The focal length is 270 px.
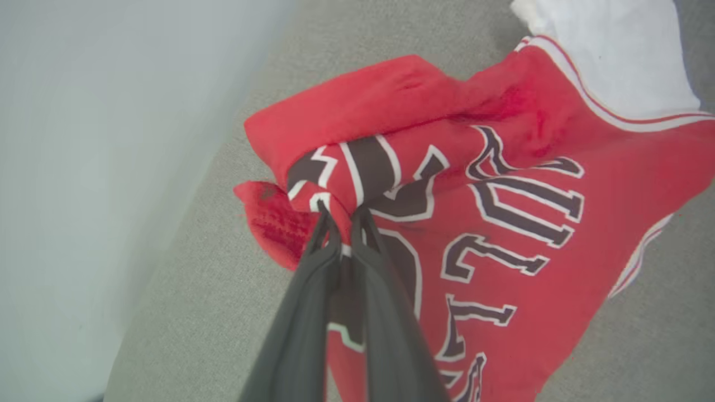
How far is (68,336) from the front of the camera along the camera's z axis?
443 mm

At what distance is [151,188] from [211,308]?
0.271 m

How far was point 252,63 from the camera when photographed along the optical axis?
461mm

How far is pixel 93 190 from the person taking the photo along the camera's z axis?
362 millimetres

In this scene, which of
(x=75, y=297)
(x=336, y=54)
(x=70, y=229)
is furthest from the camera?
(x=75, y=297)

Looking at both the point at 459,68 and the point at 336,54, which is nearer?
the point at 459,68

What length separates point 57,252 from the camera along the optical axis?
362mm

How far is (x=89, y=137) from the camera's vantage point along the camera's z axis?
0.326 metres

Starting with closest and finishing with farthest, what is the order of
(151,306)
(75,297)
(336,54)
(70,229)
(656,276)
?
(656,276) → (336,54) → (151,306) → (70,229) → (75,297)

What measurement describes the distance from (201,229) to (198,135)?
0.222m

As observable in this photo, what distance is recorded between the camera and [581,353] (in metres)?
0.190

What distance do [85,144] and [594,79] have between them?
537 mm

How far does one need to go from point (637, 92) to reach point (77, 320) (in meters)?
0.801

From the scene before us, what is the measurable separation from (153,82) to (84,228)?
23.7cm

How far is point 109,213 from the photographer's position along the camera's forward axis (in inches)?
15.64

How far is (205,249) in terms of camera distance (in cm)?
29.6

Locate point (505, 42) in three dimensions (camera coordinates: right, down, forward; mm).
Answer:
(126, -128, 228)

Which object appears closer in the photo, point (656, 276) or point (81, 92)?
point (656, 276)

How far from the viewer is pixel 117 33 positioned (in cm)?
29.5

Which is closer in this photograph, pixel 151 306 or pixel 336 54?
pixel 336 54

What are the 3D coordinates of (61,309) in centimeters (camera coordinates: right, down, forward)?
(-48.1, 19.1, 40.8)

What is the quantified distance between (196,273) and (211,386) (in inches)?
4.53

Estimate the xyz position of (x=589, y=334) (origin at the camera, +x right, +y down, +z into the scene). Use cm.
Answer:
(16.9, 10.5, 19.0)
